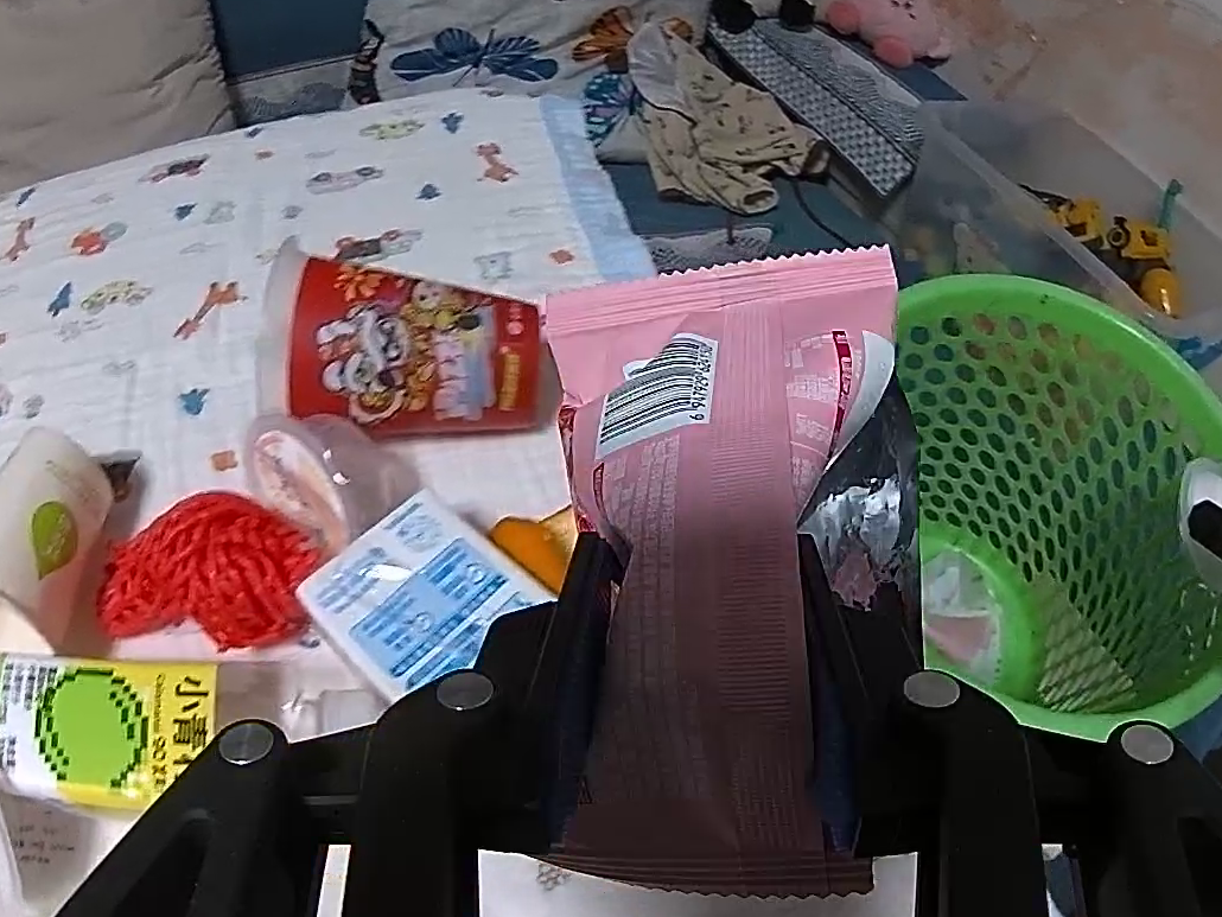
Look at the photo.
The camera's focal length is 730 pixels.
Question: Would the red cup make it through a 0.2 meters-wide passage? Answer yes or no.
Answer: Yes

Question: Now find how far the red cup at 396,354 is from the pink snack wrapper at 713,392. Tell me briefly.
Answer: They're about 0.182 meters apart.

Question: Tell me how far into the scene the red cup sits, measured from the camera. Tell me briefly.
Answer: I'd estimate 0.268 meters.

